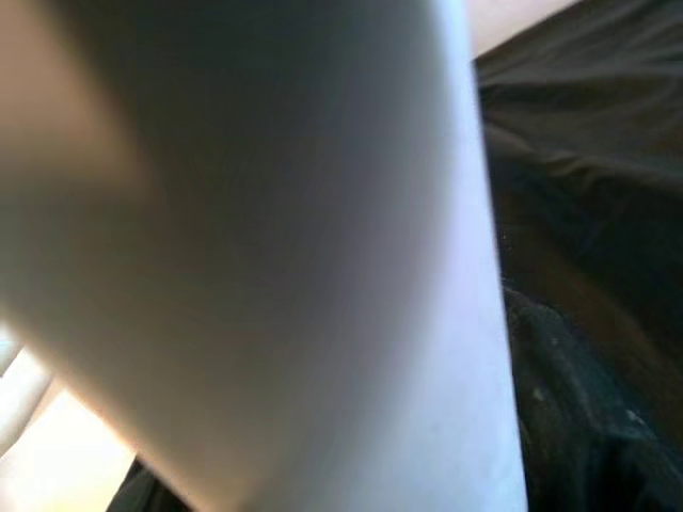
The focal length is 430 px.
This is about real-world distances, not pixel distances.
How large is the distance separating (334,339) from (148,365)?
0.027 m

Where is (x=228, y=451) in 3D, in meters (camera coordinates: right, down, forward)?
(-0.017, 0.030, 0.064)

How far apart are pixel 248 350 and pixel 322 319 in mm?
11

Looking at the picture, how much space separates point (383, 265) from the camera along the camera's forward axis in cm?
6.5

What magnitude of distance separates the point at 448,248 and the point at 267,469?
1.73 inches

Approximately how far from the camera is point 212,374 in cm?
6.2

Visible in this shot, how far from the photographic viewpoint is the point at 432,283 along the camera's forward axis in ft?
0.224

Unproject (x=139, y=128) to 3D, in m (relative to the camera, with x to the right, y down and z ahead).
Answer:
(-0.027, -0.016, 0.057)

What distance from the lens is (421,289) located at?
2.65 inches

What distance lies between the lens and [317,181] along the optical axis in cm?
6.1

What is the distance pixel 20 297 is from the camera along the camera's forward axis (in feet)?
0.219

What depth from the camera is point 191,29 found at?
56 millimetres

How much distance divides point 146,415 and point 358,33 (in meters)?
0.065

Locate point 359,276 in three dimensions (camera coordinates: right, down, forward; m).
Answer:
(0.003, 0.004, 0.063)

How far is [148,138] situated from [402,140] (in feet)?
0.119

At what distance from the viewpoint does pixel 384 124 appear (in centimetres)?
6.5

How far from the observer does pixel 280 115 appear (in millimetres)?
59
